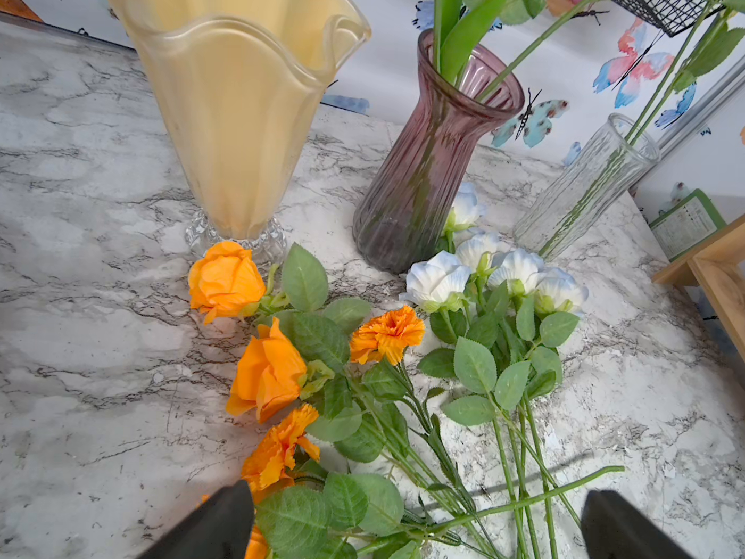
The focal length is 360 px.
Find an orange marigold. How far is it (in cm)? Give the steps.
Location: (391, 332)
Edge pixels: (358, 362), (415, 315)
Apparent size = √((415 − 358)² + (362 − 315)²) = 74 px
True size ≈ 6.1 cm
Depth = focal length × true size / apparent size = 360 × 6.1 / 74 = 29.7 cm
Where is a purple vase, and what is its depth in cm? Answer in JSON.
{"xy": [402, 210], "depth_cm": 36.6}
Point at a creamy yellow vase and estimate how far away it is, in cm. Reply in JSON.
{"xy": [242, 44], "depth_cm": 17.6}
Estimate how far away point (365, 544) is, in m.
0.28
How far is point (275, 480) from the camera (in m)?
0.25
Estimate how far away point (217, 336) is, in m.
0.32
